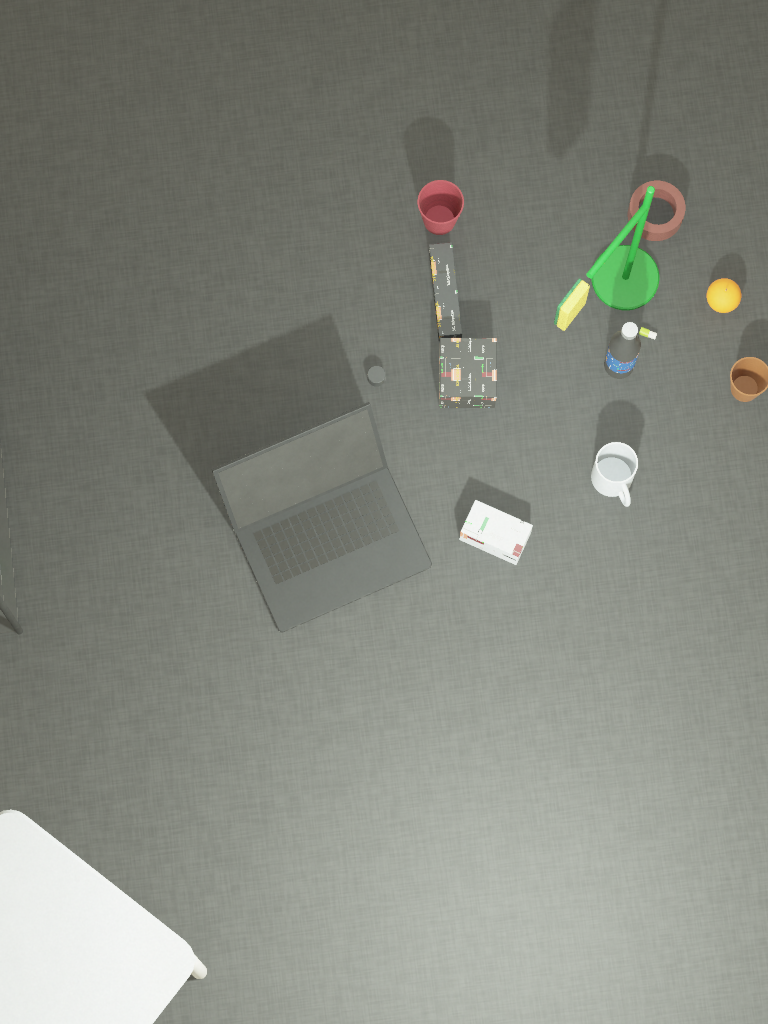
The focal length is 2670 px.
[request] Estimate the true distance between the spot at pixel (1, 726) and the sponge @ (571, 304). Answer in a sentence.
[reply] distance from the spot at pixel (1, 726) to the sponge @ (571, 304) is roughly 136 cm
[request] Estimate the true distance between the box @ (467, 373) and the spot at pixel (546, 816). Answer in a sentence.
[reply] distance from the box @ (467, 373) to the spot at pixel (546, 816) is roughly 87 cm
[request] Estimate the true distance between the laptop @ (321, 518) and the cup @ (440, 206). Answer in a sentence.
[reply] distance from the laptop @ (321, 518) to the cup @ (440, 206) is roughly 69 cm
